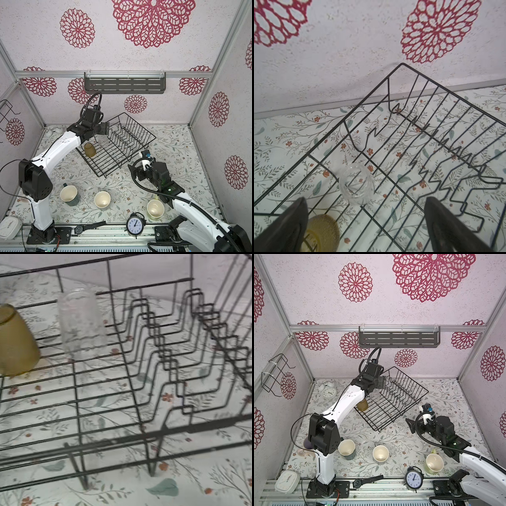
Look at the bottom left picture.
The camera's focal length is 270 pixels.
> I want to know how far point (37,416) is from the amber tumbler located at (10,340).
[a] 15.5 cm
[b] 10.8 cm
b
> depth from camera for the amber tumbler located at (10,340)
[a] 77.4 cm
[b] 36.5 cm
b
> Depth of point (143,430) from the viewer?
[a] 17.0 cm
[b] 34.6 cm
b
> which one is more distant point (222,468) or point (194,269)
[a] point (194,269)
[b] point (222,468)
a
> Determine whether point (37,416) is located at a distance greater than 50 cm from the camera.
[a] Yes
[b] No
b
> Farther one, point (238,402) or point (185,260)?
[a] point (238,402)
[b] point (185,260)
b
